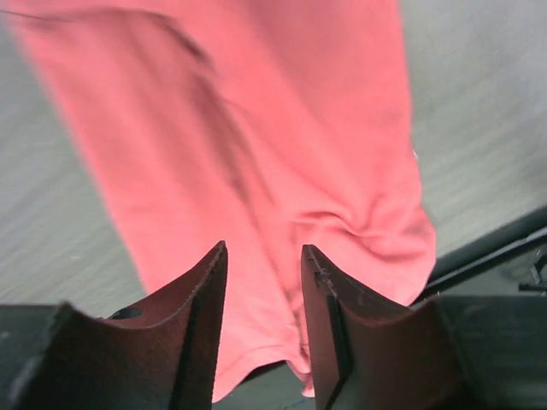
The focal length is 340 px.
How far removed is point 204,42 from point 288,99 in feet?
0.20

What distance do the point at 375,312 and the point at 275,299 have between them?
0.24 metres

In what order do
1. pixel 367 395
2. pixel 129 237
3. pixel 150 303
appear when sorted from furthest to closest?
pixel 129 237
pixel 150 303
pixel 367 395

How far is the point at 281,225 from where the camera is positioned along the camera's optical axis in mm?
264

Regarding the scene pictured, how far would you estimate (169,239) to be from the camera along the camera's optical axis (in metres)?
0.28

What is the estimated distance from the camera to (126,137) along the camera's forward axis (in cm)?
23.4

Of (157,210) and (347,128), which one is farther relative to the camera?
(157,210)

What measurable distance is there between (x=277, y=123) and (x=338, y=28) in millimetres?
67

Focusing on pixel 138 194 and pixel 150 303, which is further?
pixel 138 194

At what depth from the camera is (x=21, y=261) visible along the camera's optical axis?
285 millimetres

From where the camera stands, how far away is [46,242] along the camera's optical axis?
276mm

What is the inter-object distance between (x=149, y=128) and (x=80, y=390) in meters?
0.22

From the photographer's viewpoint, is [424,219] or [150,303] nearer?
[150,303]

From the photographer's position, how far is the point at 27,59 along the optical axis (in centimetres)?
21.1

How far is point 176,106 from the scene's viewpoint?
0.734 feet

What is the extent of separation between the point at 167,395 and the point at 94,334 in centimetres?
3.3

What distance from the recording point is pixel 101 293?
0.990 ft

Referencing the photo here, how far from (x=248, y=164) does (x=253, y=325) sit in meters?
0.16

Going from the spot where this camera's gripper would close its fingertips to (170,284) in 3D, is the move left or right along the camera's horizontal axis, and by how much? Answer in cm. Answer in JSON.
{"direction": "left", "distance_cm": 2.7}

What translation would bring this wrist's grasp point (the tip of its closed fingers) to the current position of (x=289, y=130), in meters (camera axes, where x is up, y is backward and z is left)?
(0.069, -0.075, -0.013)

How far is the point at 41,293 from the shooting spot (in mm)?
301

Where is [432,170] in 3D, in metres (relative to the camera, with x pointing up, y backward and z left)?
(0.027, -0.247, -0.117)

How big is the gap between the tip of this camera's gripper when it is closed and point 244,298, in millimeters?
169

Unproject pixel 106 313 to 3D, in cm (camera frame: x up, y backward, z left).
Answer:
(-10.1, -31.4, 15.9)

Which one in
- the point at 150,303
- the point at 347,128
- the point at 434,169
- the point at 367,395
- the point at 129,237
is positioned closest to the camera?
the point at 367,395

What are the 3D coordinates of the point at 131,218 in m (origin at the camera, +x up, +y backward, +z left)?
(-0.009, -0.265, 0.113)

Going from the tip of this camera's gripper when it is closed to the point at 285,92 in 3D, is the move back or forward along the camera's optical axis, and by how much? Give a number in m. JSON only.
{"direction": "forward", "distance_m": 0.066}
